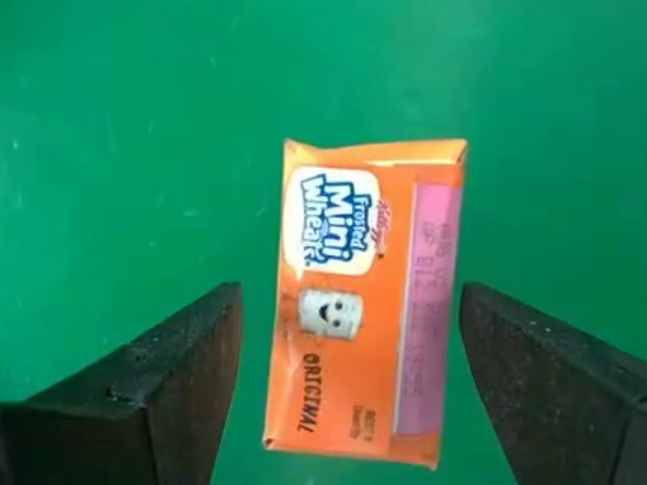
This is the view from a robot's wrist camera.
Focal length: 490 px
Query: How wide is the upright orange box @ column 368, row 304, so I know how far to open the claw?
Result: 3.8 cm or so.
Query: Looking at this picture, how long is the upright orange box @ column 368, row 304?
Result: around 7.0 cm
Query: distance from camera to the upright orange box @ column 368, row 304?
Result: The camera is 10.8 cm from the upright orange box @ column 368, row 304.
